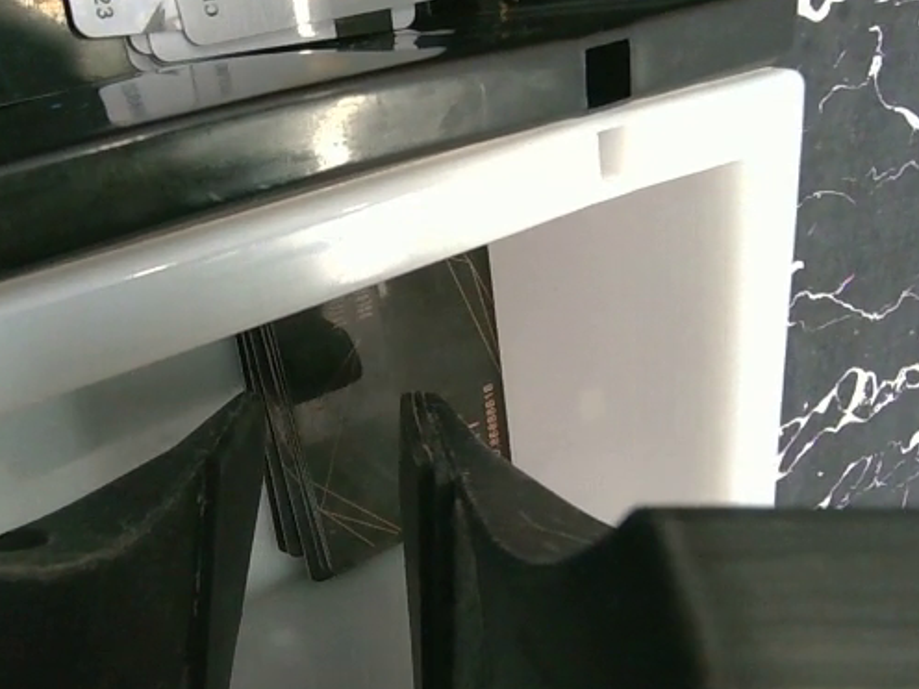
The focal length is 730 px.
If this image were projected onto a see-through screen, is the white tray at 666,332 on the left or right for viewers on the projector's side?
Right

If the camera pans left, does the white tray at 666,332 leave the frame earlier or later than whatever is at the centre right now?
Earlier

